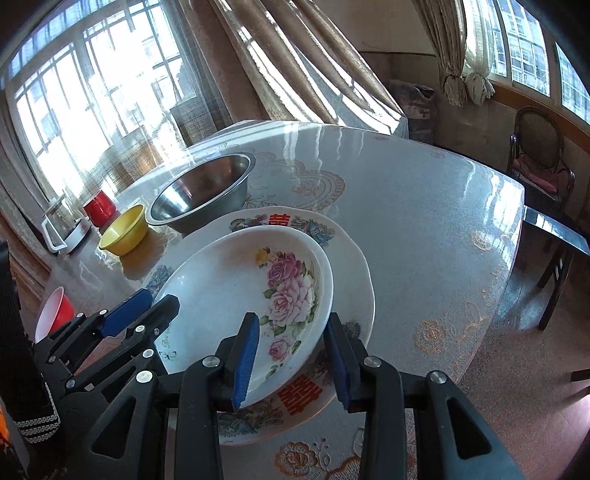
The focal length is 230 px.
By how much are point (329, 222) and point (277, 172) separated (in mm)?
214

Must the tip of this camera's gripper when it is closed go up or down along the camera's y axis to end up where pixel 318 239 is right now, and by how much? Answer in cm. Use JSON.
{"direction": "up", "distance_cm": 5.1}

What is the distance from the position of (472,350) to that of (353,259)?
0.12 m

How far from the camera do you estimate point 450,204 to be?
214mm

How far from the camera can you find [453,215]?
7.95 inches

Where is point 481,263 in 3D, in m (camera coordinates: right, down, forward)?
(0.179, 0.006, 0.155)

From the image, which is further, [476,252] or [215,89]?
[215,89]

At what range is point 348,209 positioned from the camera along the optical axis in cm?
24.8

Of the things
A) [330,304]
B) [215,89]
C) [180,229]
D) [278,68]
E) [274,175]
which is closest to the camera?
[330,304]

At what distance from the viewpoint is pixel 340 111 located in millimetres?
940

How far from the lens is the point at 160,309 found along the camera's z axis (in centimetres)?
13.9

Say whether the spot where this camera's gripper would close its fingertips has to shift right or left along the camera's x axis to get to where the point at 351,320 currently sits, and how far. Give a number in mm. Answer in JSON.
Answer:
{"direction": "right", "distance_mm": 34}

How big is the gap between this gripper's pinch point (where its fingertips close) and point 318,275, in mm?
31

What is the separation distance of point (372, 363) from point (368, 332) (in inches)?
1.55

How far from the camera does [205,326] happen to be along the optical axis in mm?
164

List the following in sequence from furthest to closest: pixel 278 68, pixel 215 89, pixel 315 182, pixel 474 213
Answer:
1. pixel 215 89
2. pixel 278 68
3. pixel 315 182
4. pixel 474 213

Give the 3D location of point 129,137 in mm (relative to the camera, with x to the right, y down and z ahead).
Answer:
(-763, -572, 765)

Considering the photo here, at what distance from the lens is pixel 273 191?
315mm

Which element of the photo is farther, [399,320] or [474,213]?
[474,213]

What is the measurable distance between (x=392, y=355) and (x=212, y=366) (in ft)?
0.39

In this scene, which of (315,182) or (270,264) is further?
(315,182)

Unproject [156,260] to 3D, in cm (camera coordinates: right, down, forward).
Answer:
(-18.9, 0.4, 28.2)

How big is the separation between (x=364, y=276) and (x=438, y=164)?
0.904ft

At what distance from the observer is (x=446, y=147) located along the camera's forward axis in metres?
1.50

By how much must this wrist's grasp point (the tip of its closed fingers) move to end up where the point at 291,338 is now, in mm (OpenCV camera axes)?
(0, 15, 9)

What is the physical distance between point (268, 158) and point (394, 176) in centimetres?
24.3

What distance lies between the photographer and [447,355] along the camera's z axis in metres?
0.12
